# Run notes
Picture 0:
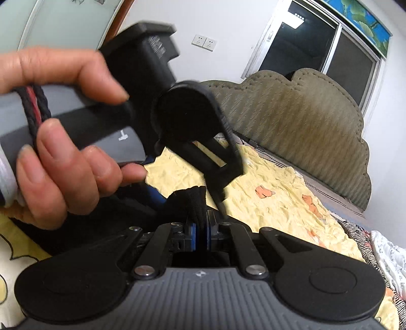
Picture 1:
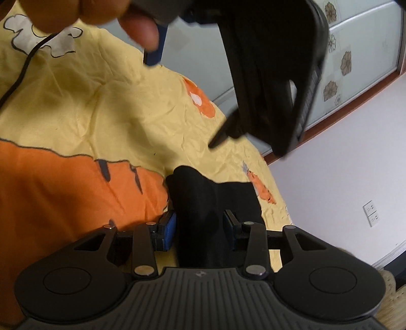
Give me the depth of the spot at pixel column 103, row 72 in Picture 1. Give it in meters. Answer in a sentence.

The image puts the spot at pixel column 103, row 72 in Picture 1 at a depth of 0.171m.

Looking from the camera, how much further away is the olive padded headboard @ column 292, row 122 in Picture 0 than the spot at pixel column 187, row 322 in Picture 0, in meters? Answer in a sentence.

Compared with the spot at pixel column 187, row 322 in Picture 0, the olive padded headboard @ column 292, row 122 in Picture 0 is farther from the lens by 1.196m.

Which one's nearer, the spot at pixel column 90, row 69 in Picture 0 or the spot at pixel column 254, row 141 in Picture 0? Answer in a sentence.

The spot at pixel column 90, row 69 in Picture 0 and the spot at pixel column 254, row 141 in Picture 0 differ in depth, and the closer of them is the spot at pixel column 90, row 69 in Picture 0.

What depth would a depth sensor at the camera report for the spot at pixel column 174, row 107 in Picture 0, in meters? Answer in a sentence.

The distance between the lens and the spot at pixel column 174, row 107 in Picture 0 is 0.133m.

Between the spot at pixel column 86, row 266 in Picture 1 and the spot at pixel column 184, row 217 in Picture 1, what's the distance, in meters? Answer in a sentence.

The spot at pixel column 184, row 217 in Picture 1 lies at a distance from the spot at pixel column 86, row 266 in Picture 1 of about 0.096m.

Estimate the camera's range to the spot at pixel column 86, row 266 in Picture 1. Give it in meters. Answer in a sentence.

The spot at pixel column 86, row 266 in Picture 1 appears at a camera distance of 0.053m.

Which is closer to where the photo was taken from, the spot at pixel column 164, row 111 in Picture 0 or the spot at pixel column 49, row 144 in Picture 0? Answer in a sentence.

Of the spot at pixel column 49, row 144 in Picture 0 and the spot at pixel column 164, row 111 in Picture 0, the one nearer the lens is the spot at pixel column 49, row 144 in Picture 0.

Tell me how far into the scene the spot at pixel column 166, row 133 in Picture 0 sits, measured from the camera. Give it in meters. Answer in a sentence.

The scene depth at the spot at pixel column 166, row 133 in Picture 0 is 0.150m.

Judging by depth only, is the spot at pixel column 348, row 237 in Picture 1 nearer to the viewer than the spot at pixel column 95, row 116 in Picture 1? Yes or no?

No

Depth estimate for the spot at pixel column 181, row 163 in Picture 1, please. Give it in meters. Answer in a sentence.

The spot at pixel column 181, row 163 in Picture 1 appears at a camera distance of 0.209m.

